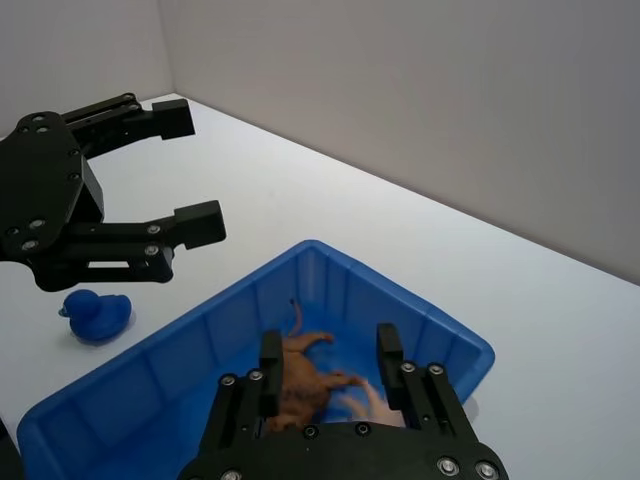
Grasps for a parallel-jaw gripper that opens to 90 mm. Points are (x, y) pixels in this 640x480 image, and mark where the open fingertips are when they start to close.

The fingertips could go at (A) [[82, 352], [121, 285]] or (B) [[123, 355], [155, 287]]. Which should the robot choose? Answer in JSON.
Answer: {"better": "A", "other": "misses"}

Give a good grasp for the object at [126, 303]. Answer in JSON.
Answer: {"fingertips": [[95, 344], [105, 292]]}

